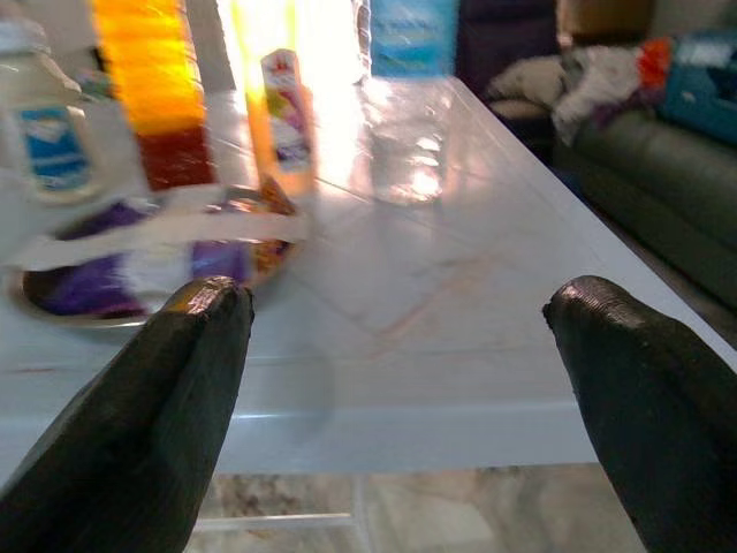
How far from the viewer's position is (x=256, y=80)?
348 mm

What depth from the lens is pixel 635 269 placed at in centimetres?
29.3

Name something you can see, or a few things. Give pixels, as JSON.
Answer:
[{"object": "dark green sofa", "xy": [656, 220]}]

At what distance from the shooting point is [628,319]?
0.078 m

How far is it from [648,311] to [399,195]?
33.3cm

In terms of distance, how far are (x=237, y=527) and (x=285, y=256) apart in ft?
2.394

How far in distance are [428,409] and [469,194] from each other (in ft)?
0.798

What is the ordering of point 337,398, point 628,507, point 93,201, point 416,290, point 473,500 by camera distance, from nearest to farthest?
point 628,507
point 337,398
point 416,290
point 93,201
point 473,500

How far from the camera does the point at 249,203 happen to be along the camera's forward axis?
12.28 inches

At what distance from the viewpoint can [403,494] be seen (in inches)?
36.84

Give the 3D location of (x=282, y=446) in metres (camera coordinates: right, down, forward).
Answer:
(-0.037, 0.074, 0.198)

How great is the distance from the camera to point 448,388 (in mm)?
212

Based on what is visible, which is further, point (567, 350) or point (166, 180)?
point (166, 180)

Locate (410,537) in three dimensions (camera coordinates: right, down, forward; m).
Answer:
(0.078, 0.497, 0.868)

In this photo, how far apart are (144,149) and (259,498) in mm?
802

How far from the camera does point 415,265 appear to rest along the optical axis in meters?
0.303

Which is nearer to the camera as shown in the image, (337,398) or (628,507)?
(628,507)

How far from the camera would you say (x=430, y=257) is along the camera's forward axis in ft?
1.021
